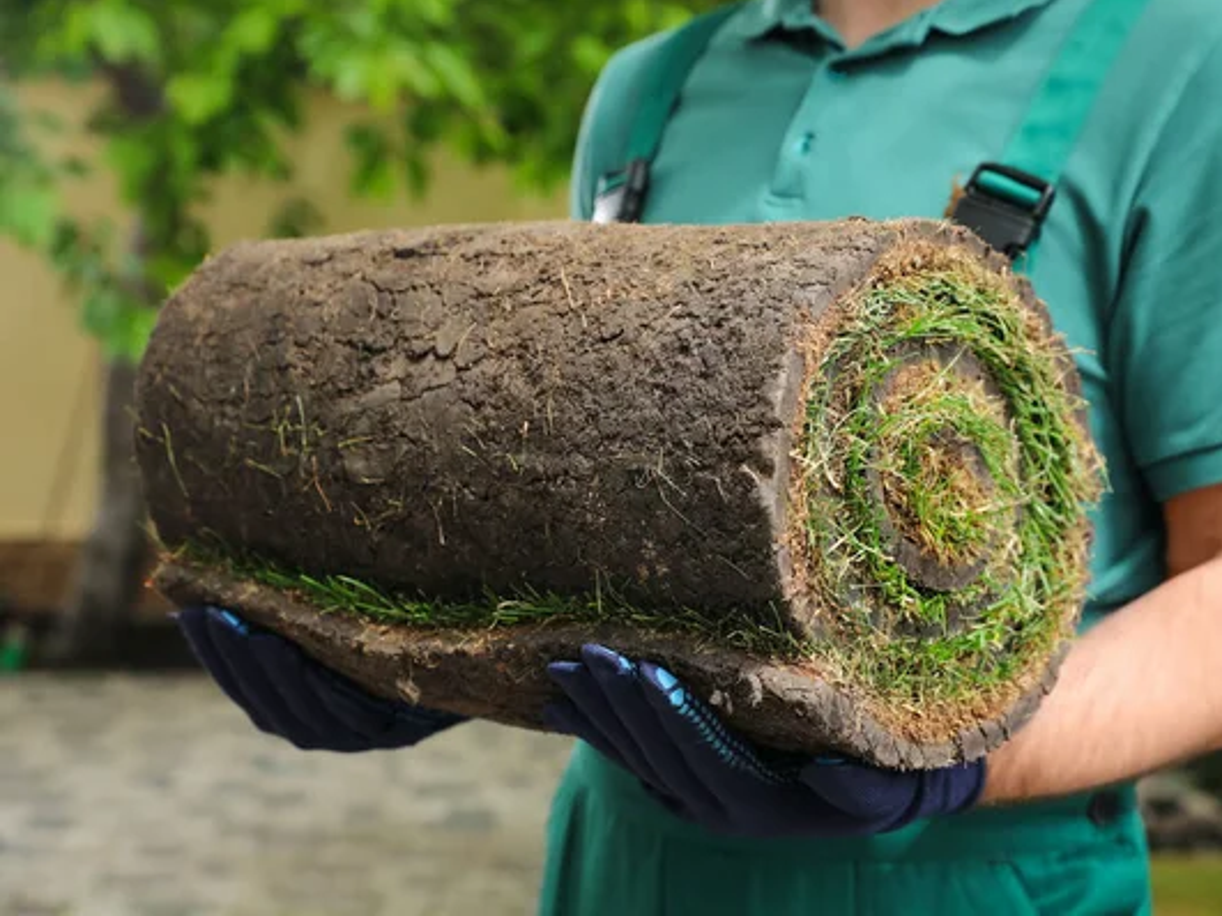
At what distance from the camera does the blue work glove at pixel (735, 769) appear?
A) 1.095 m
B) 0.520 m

A

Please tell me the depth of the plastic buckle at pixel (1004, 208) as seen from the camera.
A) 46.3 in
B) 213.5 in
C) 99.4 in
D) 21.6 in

A

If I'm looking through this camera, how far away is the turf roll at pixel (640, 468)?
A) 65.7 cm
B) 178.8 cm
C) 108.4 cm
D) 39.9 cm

C

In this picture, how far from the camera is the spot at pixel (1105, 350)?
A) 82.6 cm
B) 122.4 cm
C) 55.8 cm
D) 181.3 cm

B

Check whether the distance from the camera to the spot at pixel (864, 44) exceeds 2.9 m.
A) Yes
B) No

B

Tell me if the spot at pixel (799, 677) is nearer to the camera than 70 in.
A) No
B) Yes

B

